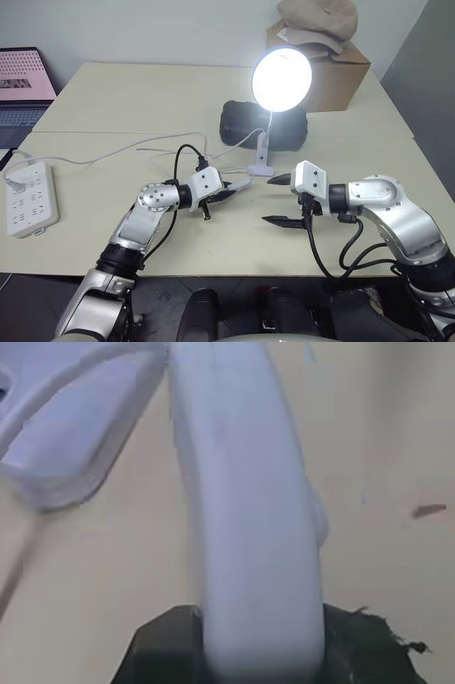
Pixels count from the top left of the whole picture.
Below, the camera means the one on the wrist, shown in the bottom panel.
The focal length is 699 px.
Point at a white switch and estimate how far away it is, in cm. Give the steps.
Location: (240, 508)
Endpoints: (192, 526), (320, 507)
Size in the image = √((320 - 192)² + (526 - 507)²) = 129 px
Real size ≈ 1.6 cm
Depth = focal length · real size / size in the image = 699 · 1.6 / 129 = 8.7 cm
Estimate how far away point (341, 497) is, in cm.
14.6
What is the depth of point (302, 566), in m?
0.079
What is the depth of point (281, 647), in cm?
7.5
